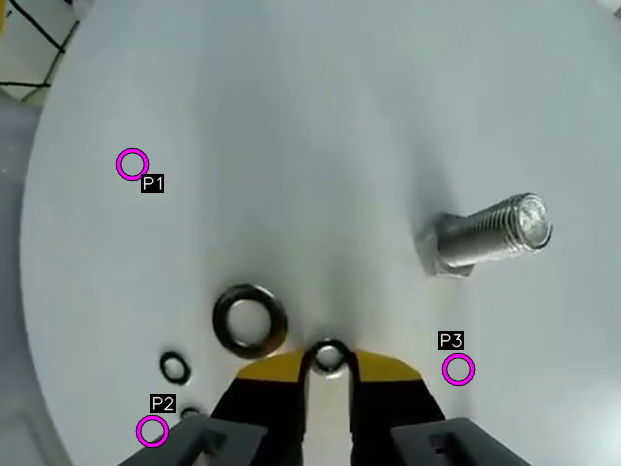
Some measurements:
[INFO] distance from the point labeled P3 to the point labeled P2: 17.9 cm
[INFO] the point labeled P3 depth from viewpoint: 12.2 cm
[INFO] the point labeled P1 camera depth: 14.4 cm
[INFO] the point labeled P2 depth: 11.8 cm
